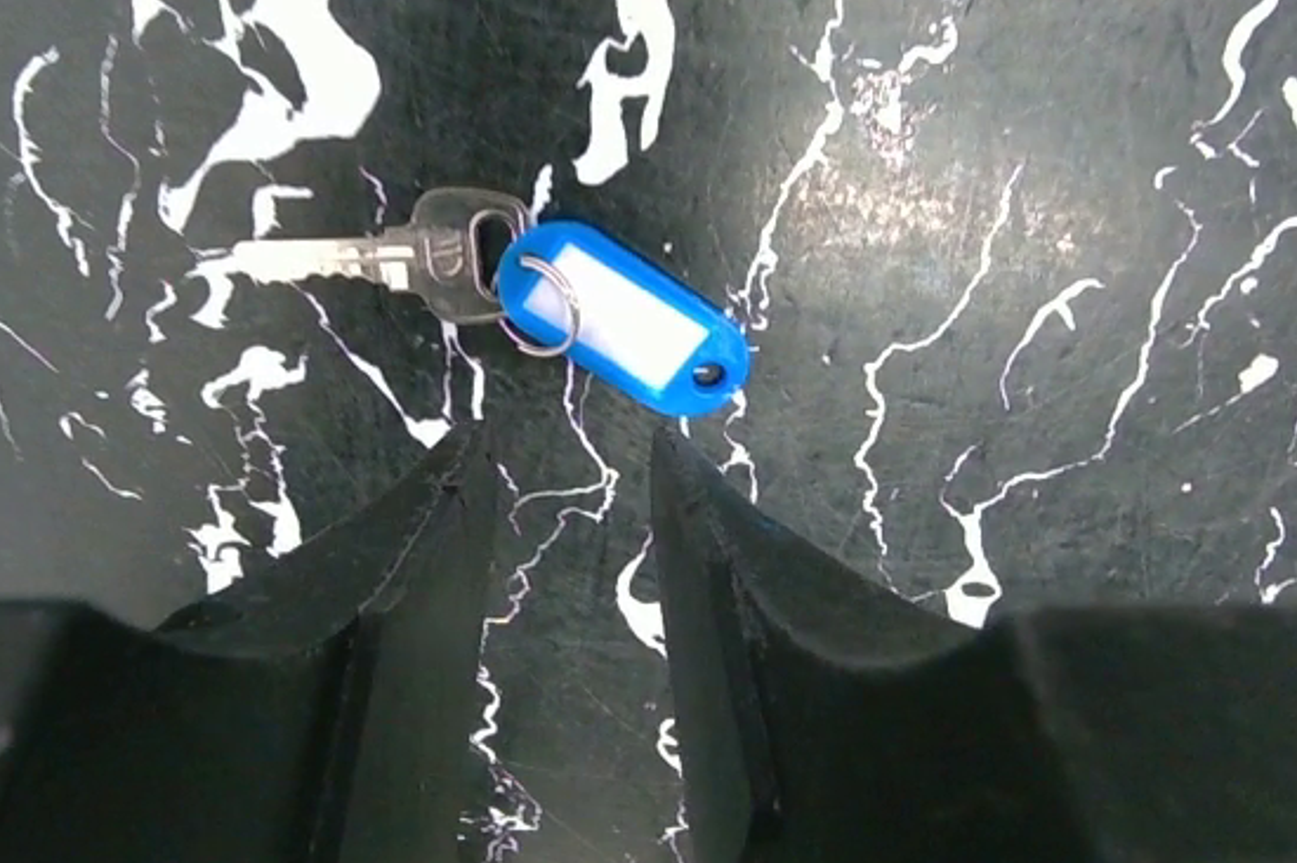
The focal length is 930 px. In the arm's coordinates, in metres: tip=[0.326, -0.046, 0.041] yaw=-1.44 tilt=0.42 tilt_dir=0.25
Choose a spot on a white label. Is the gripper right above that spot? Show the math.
White label: pixel (628, 312)
Going straight down, the gripper lands at: (578, 374)
Error right in the picture ~ 0.008 m
Error up in the picture ~ 0.017 m
Picture right, in the arm's axes = (cos(yaw), sin(yaw)) = (cos(-1.44), sin(-1.44)) = (0.130, -0.991)
Picture up, in the arm's axes = (-sin(yaw), cos(yaw)) = (0.991, 0.130)
Move = error right * picture right + error up * picture up = 0.008 * (0.130, -0.991) + 0.017 * (0.991, 0.130) = (0.018, -0.006) m
Goal = tip + move = (0.326, -0.046) + (0.018, -0.006) = (0.344, -0.052) m
Distance to move = sqrt(0.018**2 + (-0.006)**2) = 0.019 m
Lined up (within 0.02 m)? 0.019 < 0.02, so yes
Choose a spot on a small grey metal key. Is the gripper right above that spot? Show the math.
Small grey metal key: pixel (347, 260)
Going straight down, the gripper lands at: (578, 374)
Error right in the picture ~ -0.041 m
Error up in the picture ~ 0.021 m
Picture right, in the arm's axes = (cos(yaw), sin(yaw)) = (cos(-1.44), sin(-1.44)) = (0.130, -0.991)
Picture up, in the arm's axes = (-sin(yaw), cos(yaw)) = (0.991, 0.130)
Move = error right * picture right + error up * picture up = -0.041 * (0.130, -0.991) + 0.021 * (0.991, 0.130) = (0.015, 0.043) m
Goal = tip + move = (0.326, -0.046) + (0.015, 0.043) = (0.341, -0.003) m
Distance to move = sqrt(0.015**2 + 0.043**2) = 0.046 m
Lined up (within 0.02 m)? 0.046 >= 0.02, so no
